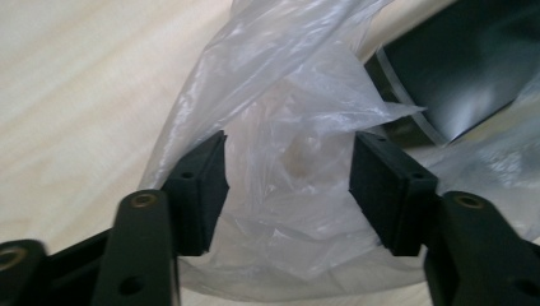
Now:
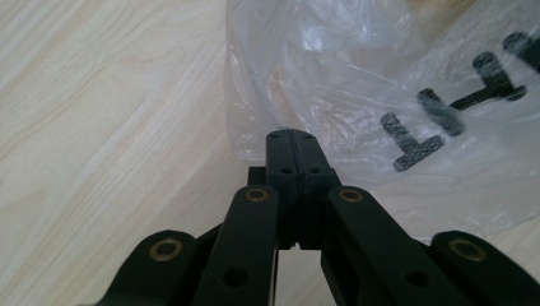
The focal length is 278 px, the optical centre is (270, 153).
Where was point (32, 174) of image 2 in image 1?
[77, 160]
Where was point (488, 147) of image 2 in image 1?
hidden
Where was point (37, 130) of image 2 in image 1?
[88, 124]
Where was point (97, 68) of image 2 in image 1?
[149, 79]
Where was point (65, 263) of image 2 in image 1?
hidden
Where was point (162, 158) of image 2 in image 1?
hidden
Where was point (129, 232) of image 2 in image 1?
hidden
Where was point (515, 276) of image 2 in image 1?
on the gripper
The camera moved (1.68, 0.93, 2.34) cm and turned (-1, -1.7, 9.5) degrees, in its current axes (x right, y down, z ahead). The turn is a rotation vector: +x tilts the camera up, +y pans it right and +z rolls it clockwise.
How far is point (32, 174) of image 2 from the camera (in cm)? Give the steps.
Match in image 1: (77, 160)
Lens distortion: small
With the camera's turn undone = (77, 160) rotated by (1, 1.7, -9.5) degrees = (92, 185)
Disparity in x = 92 - 32 = 60 px
Pixels from centre = 92 - 270 = -178 px
Depth = (focal length * move right - pixels from centre * move ahead) / disparity = (278 * 1.68 - (-178) * 2.34) / 60 = (467.04 - (-416.52)) / 60 = 883.56 / 60 = 14.7 cm
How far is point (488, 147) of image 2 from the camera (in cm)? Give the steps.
Match in image 1: hidden, so can't triangulate
Depth by eye: about 12.8 cm
